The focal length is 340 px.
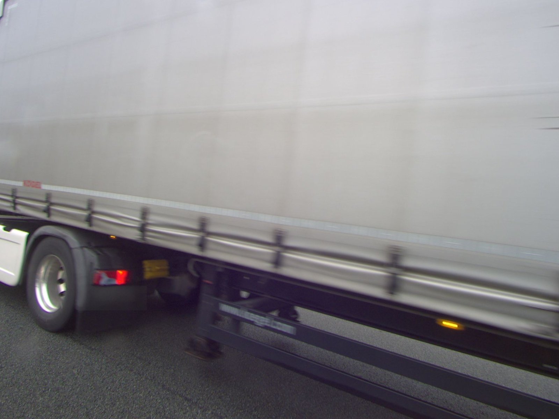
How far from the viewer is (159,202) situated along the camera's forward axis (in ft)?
8.83

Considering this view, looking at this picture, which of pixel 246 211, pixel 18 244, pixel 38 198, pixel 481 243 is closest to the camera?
pixel 481 243

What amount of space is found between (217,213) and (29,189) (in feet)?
9.40

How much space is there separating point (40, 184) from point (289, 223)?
3178 millimetres

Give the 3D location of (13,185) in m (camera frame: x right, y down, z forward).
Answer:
(-3.18, -0.27, 4.04)

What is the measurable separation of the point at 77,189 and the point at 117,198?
2.32 feet

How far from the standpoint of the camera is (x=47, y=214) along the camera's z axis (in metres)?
3.69

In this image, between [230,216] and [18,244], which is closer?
[230,216]

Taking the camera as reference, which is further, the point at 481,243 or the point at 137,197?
the point at 137,197

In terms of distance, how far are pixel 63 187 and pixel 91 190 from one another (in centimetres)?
52

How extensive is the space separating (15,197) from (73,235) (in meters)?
0.91

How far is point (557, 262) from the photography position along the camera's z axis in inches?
58.6

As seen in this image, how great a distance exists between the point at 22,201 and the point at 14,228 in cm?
89

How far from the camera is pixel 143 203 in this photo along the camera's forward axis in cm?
277

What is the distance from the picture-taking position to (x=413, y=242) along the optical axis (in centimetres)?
178

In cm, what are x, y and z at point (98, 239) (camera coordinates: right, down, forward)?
(-181, 29, 340)

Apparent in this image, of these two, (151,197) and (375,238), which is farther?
(151,197)

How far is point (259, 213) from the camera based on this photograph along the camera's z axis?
2260 millimetres

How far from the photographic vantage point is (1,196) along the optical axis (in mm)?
4239

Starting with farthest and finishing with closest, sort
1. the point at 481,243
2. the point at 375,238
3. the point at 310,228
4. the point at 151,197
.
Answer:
the point at 151,197, the point at 310,228, the point at 375,238, the point at 481,243

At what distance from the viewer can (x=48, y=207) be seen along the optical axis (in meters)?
3.66

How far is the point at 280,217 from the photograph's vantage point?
2.15m

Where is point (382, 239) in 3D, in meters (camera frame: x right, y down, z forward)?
(0.56, 0.16, 1.89)
